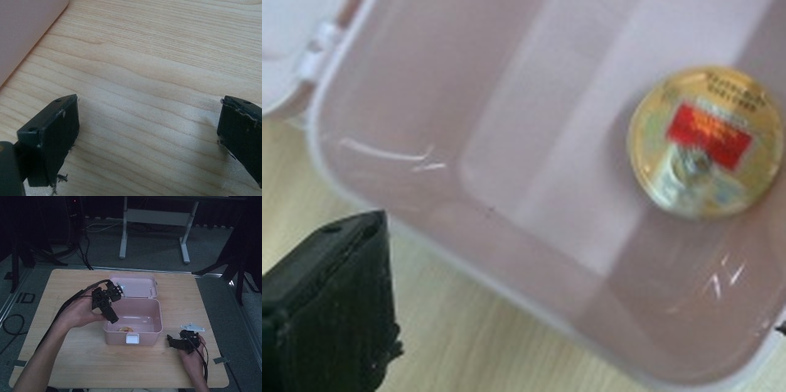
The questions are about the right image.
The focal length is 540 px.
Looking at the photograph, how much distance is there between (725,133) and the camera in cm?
25.1

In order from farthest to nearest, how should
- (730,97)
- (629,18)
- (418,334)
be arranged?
(418,334)
(629,18)
(730,97)

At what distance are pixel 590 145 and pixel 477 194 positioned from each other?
0.214ft

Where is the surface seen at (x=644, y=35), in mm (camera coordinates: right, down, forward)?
(62, -82, 275)

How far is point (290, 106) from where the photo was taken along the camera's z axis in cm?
18.2

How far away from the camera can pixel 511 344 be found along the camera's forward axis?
0.941 ft

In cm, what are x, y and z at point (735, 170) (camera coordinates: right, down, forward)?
(10.1, -1.2, 25.0)

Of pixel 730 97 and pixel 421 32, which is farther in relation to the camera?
pixel 730 97

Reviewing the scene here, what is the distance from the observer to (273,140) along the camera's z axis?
1.049 feet

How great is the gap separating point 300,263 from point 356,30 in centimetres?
10.8

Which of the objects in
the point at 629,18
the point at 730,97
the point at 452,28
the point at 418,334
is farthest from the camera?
the point at 418,334

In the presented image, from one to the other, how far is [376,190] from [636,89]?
0.496 feet

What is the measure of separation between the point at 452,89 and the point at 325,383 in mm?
191

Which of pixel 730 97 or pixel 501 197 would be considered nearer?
pixel 730 97

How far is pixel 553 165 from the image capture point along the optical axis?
0.924 ft

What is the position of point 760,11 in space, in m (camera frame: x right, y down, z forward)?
(0.117, -0.092, 0.264)

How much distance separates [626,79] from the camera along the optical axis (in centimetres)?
27.6

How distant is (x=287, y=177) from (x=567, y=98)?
0.169m

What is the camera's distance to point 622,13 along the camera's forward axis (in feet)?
0.910

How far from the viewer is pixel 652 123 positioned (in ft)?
0.852

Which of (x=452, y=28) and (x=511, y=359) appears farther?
(x=511, y=359)

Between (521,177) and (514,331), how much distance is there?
0.084 meters

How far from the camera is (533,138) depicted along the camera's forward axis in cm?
28.4
